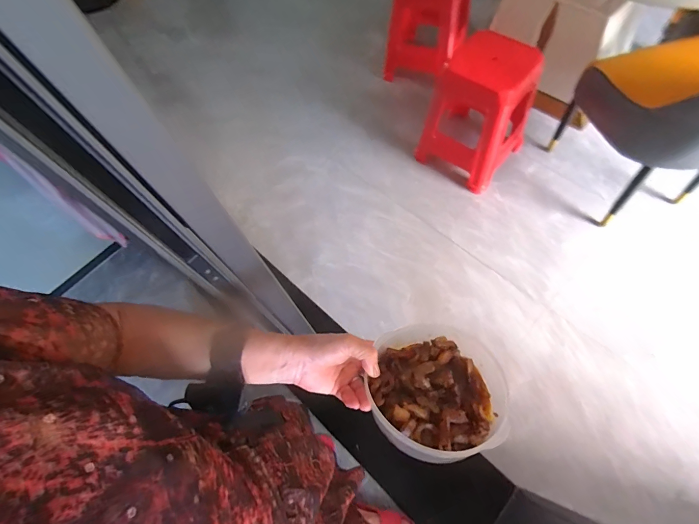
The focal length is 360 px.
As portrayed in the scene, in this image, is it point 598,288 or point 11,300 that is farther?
point 598,288

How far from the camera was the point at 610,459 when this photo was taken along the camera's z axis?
121.8 cm

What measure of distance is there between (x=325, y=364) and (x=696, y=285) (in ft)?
6.09

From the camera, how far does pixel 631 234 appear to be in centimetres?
156.7

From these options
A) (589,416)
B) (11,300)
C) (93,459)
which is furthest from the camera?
(589,416)

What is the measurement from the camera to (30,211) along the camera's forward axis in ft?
4.10

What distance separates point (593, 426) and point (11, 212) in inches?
82.77

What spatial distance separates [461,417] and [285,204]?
1.49m

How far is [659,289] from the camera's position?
150.4 centimetres

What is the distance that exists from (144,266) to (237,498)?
1.56 meters

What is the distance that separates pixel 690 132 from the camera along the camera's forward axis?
1127 mm

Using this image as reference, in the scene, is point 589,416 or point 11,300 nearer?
point 11,300

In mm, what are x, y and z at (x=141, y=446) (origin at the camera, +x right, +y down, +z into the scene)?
(-144, 128, 250)

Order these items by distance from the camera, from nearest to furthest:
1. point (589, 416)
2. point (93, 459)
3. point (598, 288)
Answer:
point (93, 459) < point (589, 416) < point (598, 288)

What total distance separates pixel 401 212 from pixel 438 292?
0.41 m

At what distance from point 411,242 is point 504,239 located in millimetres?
392

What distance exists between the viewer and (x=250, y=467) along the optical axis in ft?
1.27

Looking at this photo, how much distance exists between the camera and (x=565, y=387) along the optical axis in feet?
4.09

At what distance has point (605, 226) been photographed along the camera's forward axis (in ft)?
5.12

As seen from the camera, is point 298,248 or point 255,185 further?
point 255,185

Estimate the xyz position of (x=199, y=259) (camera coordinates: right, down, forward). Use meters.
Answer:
(-0.175, -0.003, 0.420)

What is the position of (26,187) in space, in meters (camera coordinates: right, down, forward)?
(-1.053, -0.242, 1.177)

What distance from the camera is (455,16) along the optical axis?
5.816 feet
